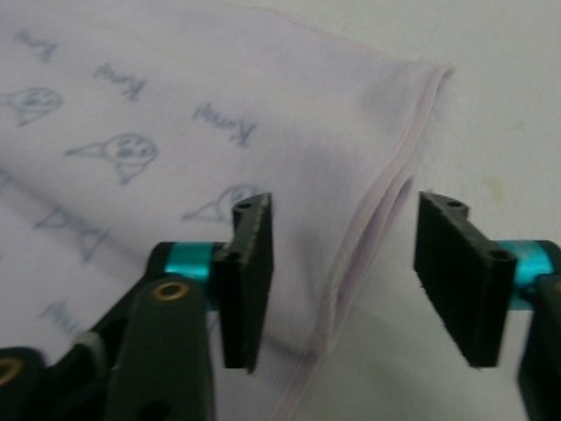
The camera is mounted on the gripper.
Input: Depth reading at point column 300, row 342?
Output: Somewhere near 10.7 centimeters.
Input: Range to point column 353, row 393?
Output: Point column 353, row 393 sits about 10.6 centimeters away.
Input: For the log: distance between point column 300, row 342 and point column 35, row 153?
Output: That's roughly 13.0 centimeters.
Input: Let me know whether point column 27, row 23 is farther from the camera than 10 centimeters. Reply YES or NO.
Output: YES.
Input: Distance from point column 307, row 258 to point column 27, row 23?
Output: Approximately 21.2 centimeters.
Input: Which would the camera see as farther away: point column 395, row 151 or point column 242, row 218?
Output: It's point column 395, row 151.
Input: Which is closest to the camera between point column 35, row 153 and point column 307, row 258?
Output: Point column 307, row 258 is closer.
